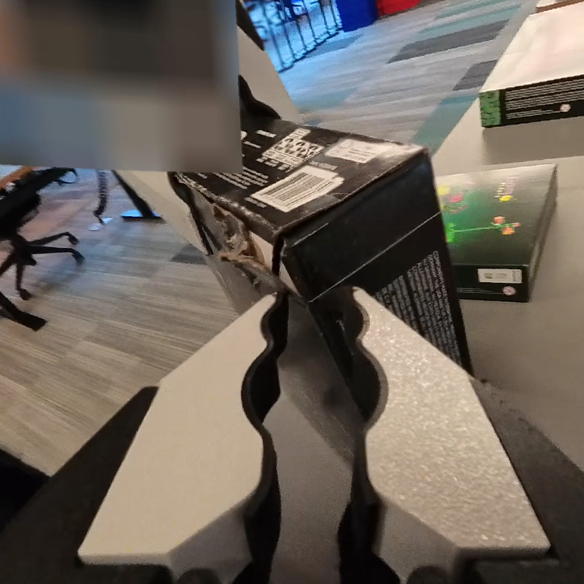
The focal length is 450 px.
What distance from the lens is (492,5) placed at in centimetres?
418.3

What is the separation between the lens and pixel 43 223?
13.453 feet

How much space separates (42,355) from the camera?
88.51 inches

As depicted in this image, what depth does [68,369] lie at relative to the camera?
204.1cm

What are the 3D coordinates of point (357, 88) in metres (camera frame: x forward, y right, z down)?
(3.751, 0.549, -1.587)

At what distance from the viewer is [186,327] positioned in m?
1.956

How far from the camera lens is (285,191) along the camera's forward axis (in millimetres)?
162

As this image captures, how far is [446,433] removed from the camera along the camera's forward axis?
79 millimetres

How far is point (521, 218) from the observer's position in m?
0.457

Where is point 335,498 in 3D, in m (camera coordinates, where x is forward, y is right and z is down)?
(0.346, 0.036, 0.168)

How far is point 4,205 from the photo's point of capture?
7.800 feet

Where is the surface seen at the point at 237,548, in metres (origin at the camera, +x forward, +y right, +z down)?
(0.068, -0.008, 0.041)
